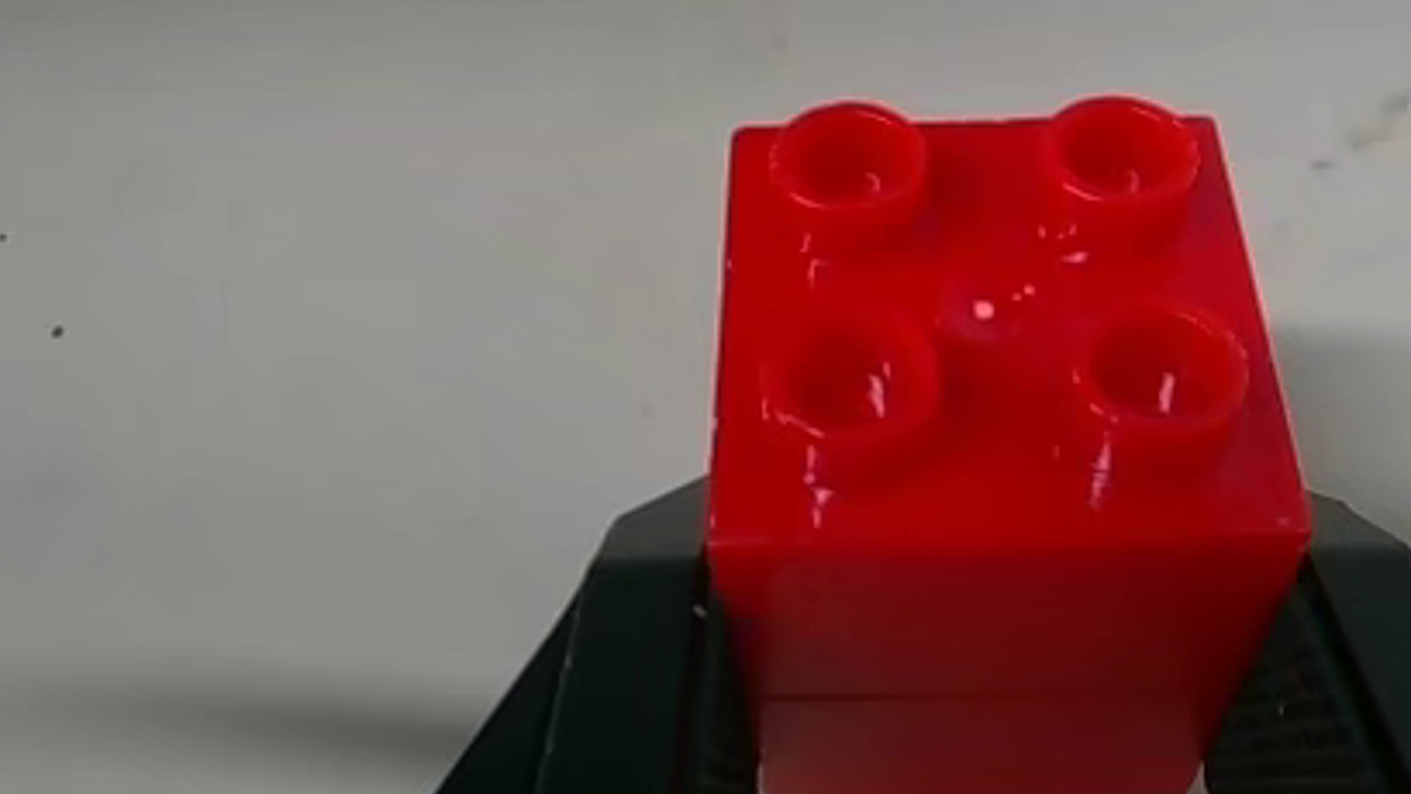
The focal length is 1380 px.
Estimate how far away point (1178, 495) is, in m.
0.072
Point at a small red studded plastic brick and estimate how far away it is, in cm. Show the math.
Pixel: (1005, 474)
Edges: (715, 443), (1288, 443)
Size in the image = 1288 - 715 = 573 px
Physical size ≈ 3.1 cm
Depth = focal length · physical size / size in the image = 1380 · 3.1 / 573 = 7.5 cm
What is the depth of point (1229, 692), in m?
0.082
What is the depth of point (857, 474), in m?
0.073
